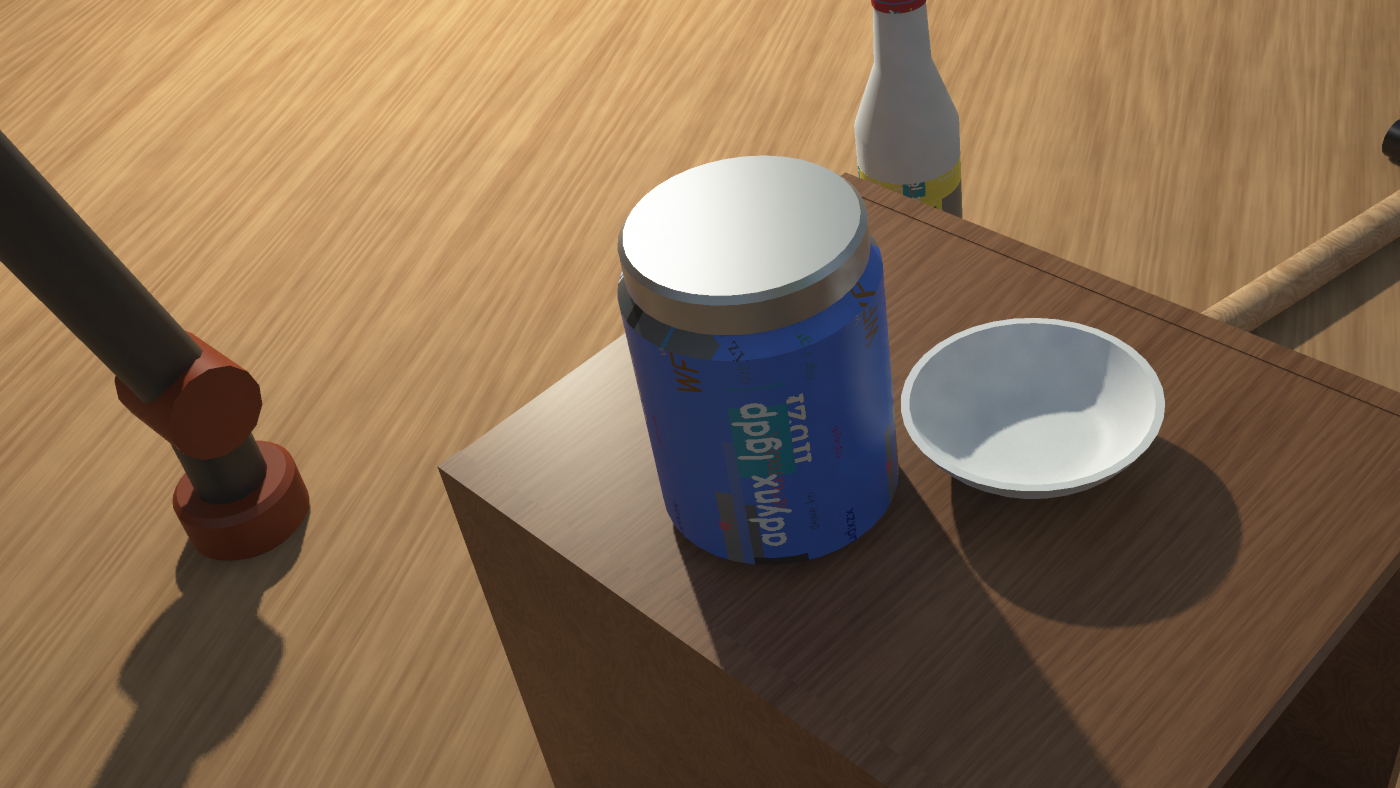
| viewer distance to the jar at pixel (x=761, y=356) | 16.8 inches |
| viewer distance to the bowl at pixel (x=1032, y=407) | 20.7 inches |
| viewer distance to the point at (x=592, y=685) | 22.3 inches |
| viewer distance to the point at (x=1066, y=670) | 17.5 inches |
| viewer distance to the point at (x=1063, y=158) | 40.9 inches |
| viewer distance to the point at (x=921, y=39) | 31.5 inches |
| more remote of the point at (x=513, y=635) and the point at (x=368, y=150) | The point at (x=368, y=150) |
